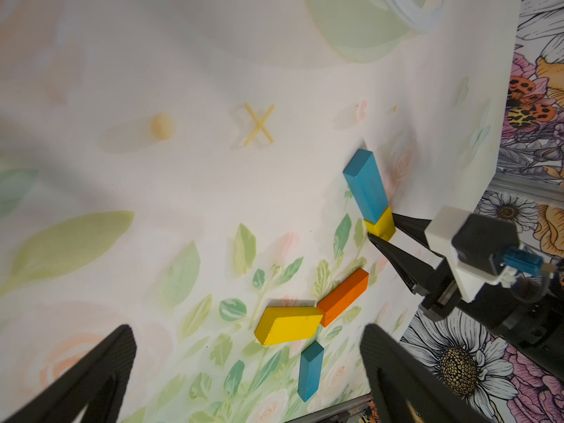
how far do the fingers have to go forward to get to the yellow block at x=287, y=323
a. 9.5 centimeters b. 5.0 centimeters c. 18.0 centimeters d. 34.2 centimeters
a.
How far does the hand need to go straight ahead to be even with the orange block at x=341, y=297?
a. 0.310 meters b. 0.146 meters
b.
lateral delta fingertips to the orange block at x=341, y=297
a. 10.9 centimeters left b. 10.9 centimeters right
b.
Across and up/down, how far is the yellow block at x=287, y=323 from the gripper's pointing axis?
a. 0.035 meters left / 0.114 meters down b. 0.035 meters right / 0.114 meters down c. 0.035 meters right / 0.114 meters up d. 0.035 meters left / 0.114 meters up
b.
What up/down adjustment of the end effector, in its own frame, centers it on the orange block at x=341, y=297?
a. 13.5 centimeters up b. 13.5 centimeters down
b.
